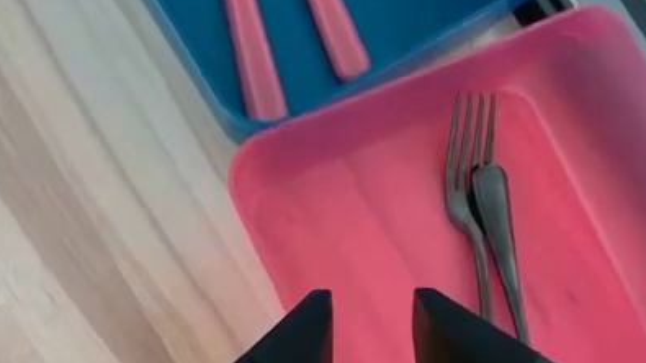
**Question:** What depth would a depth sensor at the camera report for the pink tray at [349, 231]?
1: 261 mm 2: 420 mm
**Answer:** 1

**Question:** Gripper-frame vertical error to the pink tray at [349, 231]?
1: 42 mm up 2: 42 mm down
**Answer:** 2

